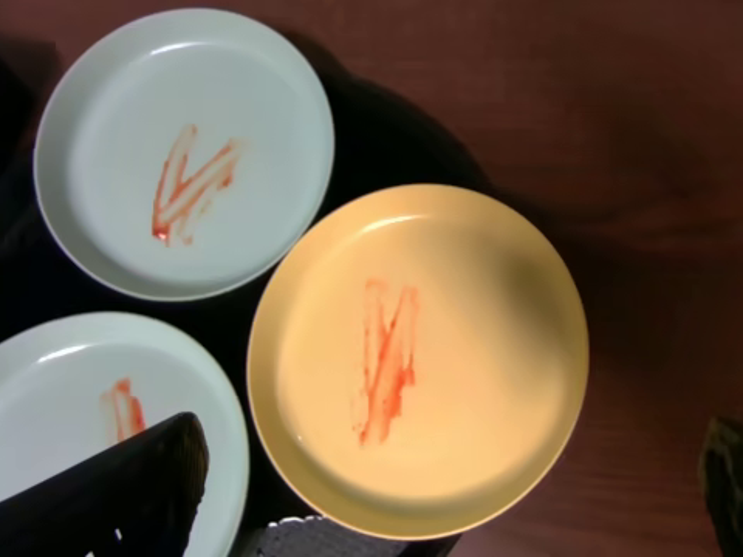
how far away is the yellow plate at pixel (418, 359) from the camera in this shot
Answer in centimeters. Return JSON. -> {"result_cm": 27.5}
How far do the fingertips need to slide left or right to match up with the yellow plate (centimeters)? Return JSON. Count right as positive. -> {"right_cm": -1.7}
